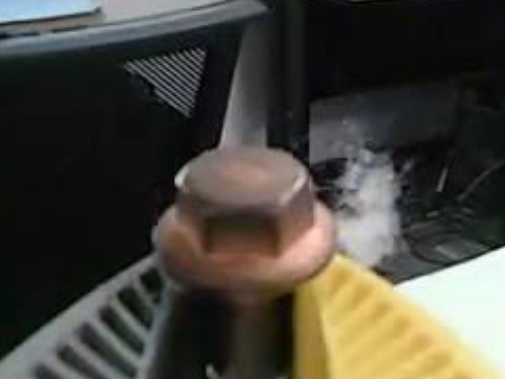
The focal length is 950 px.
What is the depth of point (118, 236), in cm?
78.6
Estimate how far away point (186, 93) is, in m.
0.770
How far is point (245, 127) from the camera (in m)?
2.659
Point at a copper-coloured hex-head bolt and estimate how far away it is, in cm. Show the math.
Pixel: (247, 234)
Edges: (244, 148), (244, 300)
Apparent size = 300 - 148 = 152 px
Real size ≈ 1.8 cm
Distance = focal length × real size / apparent size = 950 × 1.8 / 152 = 11.2 cm
